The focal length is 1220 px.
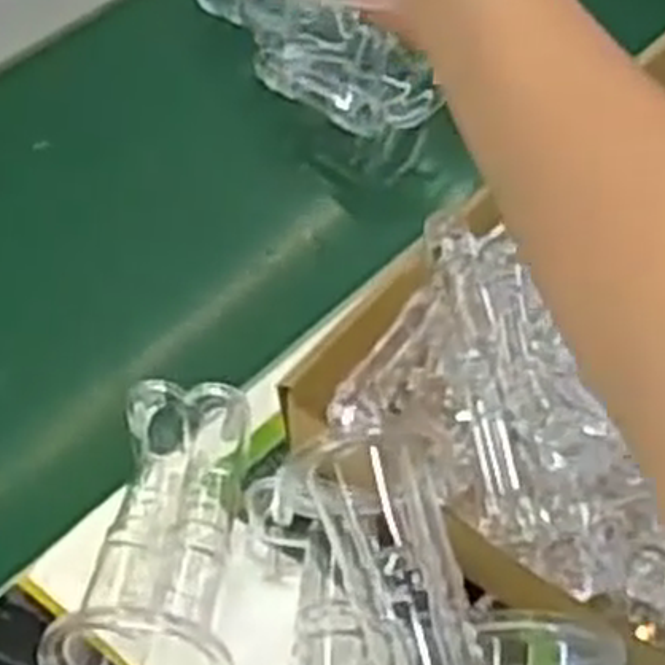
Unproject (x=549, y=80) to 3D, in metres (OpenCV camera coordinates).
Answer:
(0.069, -0.080, 0.389)

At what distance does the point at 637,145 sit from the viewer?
356 millimetres

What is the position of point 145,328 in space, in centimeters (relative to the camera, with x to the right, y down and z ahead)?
(-14.4, -0.2, 96.6)

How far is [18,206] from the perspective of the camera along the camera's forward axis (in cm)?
91.4

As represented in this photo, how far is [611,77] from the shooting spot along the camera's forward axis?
37.0 centimetres

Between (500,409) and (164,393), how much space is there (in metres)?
0.148

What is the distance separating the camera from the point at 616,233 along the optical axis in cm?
35.8

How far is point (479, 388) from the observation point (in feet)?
1.692

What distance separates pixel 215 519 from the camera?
520 millimetres

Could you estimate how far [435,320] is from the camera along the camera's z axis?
574 millimetres

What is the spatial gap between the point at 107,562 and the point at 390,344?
16.1 cm

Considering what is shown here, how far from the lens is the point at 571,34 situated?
0.392 m

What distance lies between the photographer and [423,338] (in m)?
0.571

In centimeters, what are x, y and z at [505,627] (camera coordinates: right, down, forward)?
(6.6, 11.2, 45.7)
